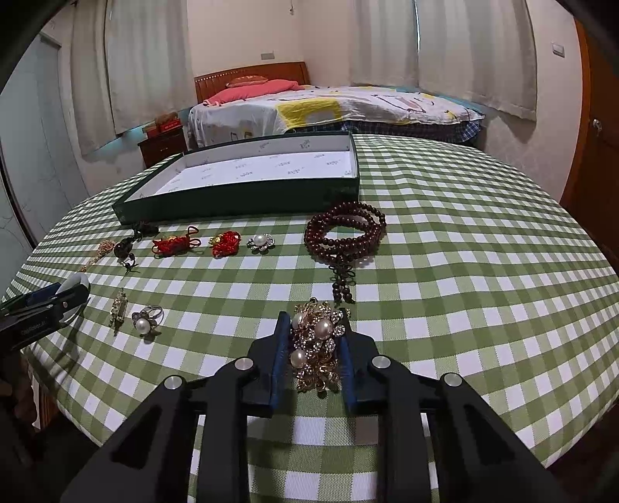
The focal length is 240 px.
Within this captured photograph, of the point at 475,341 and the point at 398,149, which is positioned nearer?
the point at 475,341

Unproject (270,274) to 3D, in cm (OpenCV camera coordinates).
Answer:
(-3.1, 1.1, 16.9)

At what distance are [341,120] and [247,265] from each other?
0.680 m

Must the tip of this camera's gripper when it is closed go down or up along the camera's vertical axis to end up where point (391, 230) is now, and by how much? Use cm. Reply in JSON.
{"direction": "up", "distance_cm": 6.2}

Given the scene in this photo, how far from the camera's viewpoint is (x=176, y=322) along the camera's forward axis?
140 mm

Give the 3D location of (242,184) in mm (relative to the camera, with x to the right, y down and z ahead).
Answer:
(-66, -71, 208)

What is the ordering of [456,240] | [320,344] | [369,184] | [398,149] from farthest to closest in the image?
[398,149]
[369,184]
[456,240]
[320,344]

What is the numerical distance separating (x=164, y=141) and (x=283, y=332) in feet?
7.752

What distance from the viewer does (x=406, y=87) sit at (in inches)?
54.84

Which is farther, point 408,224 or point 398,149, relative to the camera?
point 398,149

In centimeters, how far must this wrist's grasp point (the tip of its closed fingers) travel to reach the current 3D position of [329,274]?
4.4

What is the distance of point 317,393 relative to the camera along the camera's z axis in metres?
0.103

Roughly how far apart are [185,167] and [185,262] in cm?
32.5

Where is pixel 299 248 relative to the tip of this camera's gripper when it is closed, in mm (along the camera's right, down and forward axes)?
(-12, -45, 58)

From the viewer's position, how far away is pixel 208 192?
0.217 m

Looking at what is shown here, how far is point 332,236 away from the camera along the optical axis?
196 millimetres

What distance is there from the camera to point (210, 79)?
1.786m

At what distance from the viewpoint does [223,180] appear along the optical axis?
317 millimetres

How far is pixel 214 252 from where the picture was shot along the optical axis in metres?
0.187

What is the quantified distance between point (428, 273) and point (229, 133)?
105.8 centimetres

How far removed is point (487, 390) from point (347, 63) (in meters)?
2.695

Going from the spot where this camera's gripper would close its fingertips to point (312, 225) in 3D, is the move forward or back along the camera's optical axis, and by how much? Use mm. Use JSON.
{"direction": "forward", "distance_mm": 65}

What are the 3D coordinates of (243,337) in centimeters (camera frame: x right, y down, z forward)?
(-4.1, 4.6, 13.1)

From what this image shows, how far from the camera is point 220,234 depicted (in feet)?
0.659

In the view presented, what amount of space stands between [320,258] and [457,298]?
0.336 ft

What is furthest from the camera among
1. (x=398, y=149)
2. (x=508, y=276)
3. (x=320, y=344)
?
(x=398, y=149)

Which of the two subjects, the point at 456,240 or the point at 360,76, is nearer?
the point at 456,240
